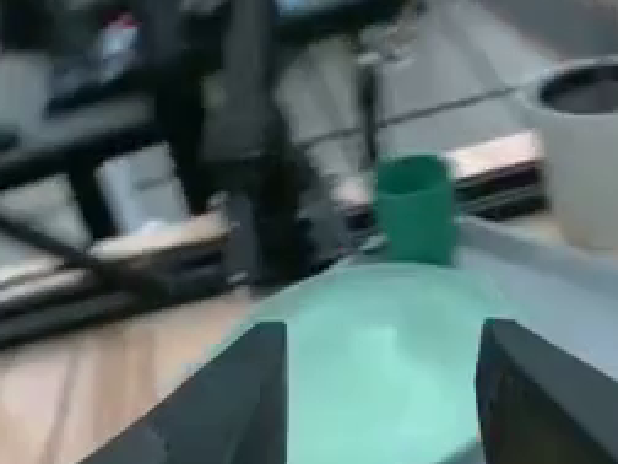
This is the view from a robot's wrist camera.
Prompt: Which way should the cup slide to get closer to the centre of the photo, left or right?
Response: left

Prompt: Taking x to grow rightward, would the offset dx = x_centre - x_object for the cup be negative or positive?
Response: negative

